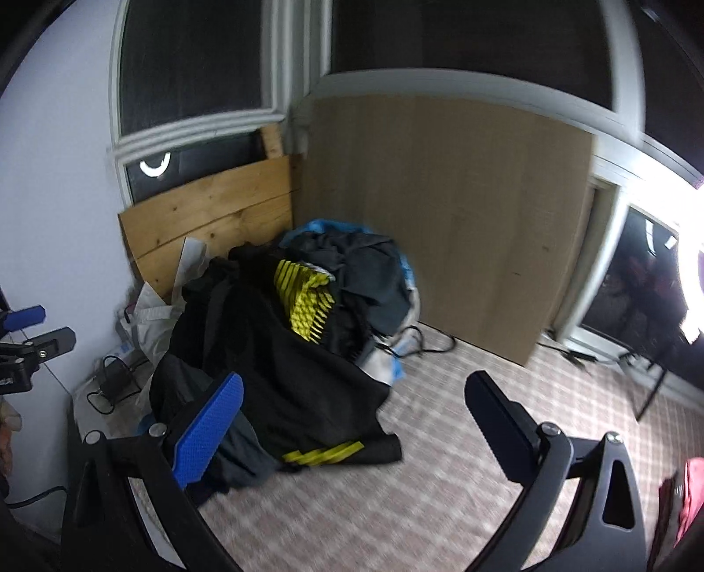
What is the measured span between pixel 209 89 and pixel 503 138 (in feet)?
1.90

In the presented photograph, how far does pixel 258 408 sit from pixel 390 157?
43.3 cm

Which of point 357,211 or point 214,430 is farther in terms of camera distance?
point 357,211

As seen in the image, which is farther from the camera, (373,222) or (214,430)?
(373,222)

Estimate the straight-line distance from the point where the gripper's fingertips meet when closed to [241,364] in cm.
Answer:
19.6

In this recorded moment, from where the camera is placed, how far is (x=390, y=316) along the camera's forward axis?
414 millimetres

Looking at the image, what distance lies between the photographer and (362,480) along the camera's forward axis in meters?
0.27

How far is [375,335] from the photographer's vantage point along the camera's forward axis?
412 mm

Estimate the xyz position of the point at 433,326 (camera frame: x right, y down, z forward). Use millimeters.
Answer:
(152, 68, 491)

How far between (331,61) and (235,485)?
76.9 centimetres

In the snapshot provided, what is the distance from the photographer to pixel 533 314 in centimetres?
36.9

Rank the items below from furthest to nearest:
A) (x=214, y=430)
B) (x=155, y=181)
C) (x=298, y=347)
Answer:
(x=155, y=181) → (x=298, y=347) → (x=214, y=430)

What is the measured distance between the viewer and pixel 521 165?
31.3cm

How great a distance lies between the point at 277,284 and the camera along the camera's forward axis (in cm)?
31.6

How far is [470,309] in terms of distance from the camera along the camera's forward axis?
1.435 ft

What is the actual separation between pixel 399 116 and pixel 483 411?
46.4 cm

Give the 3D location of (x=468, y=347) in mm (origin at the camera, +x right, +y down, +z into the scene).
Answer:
(210, 103, 448)

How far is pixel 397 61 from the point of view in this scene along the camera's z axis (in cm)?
38.4

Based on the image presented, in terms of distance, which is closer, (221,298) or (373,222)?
(221,298)

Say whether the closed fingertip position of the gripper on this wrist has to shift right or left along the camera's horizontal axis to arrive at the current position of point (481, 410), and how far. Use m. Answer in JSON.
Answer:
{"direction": "right", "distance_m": 0.048}

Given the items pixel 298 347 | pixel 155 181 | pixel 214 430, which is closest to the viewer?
pixel 214 430

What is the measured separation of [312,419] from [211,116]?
1.904 feet

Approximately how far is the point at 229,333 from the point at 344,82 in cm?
52.4

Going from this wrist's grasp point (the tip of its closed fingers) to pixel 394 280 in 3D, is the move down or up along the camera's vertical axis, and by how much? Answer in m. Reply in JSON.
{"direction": "up", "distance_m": 0.053}

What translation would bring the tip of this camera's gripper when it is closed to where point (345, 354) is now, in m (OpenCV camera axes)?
(-0.010, 0.045, 0.209)

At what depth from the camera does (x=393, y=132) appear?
409 mm

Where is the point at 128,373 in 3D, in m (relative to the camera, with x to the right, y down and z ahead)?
(-0.403, 0.149, 0.343)
